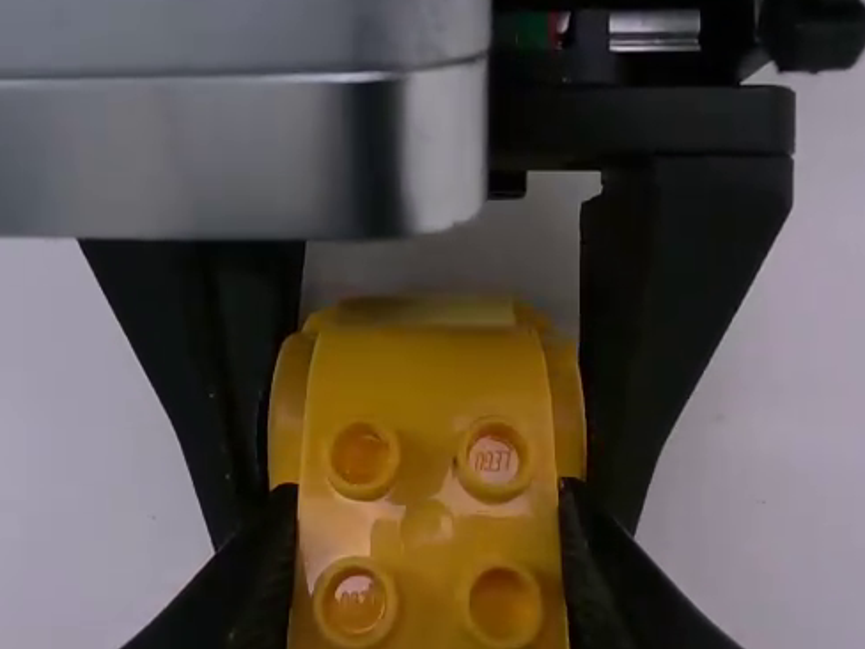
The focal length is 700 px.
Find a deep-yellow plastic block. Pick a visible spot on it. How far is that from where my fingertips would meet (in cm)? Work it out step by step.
Where the fingertips would meet: at (427, 520), depth: about 9.5 cm
Deep-yellow plastic block: at (429, 421), depth: about 8.7 cm
Forward = object depth - fingertip depth = 8.7 - 9.5 = -0.8 cm
Right of the fingertips: about 0.0 cm
Down from the fingertips: about -1.5 cm
Straight-line distance = sqrt(forward^2 + right^2 + down^2) = sqrt((-0.8)^2 + 0.0^2 + (-1.5)^2) = 1.7 cm
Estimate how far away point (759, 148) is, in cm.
8.6
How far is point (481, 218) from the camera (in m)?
0.18
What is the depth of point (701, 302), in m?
0.09
